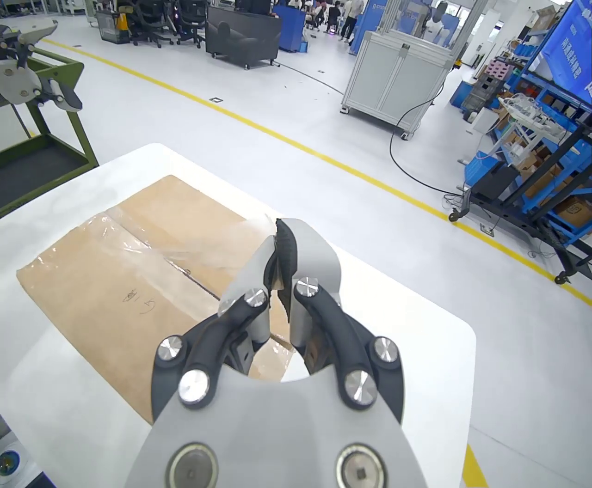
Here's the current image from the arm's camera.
The distance from the camera to the green metal cart seen at (x=46, y=152) is 0.78 metres.
The segment joining the green metal cart seen at (x=46, y=152) and the spot at (x=502, y=45) has a length of 7.11 metres.
The depth of the spot at (x=399, y=183) is 2.02 metres.
As far as I can tell, the spot at (x=228, y=12) is 2.88 metres from the camera.
Relative to the camera, the spot at (x=69, y=32) sits at a depth of 3.02 metres.
The depth of the spot at (x=348, y=51) is 5.42 metres.
Checking the spot at (x=228, y=33) against the spot at (x=502, y=45), the one with less depth is the spot at (x=228, y=33).
